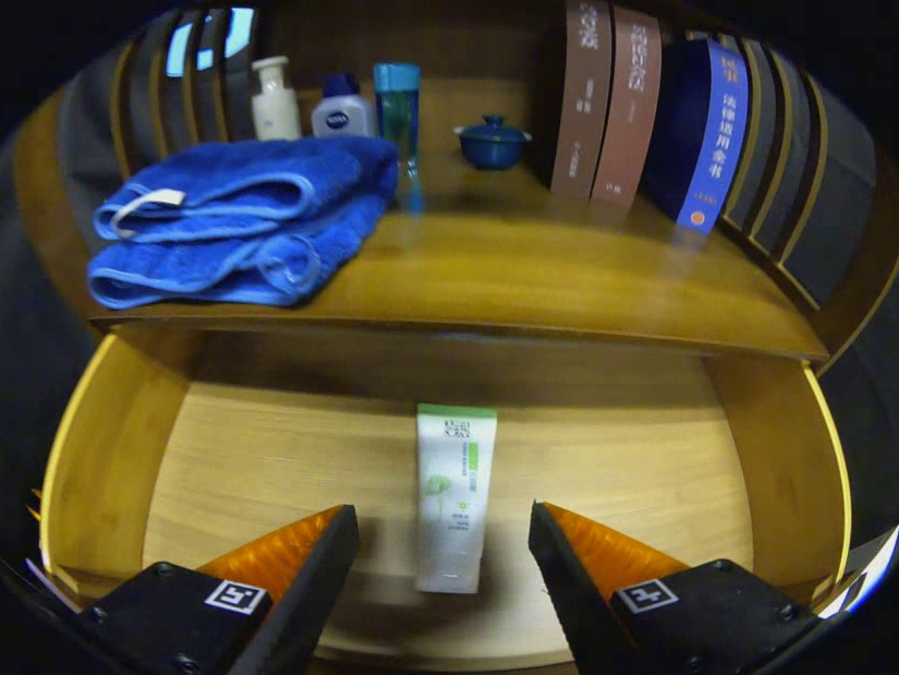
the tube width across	4.3 cm.
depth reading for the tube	20.9 cm.
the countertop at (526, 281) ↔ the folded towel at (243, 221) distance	14.3 cm.
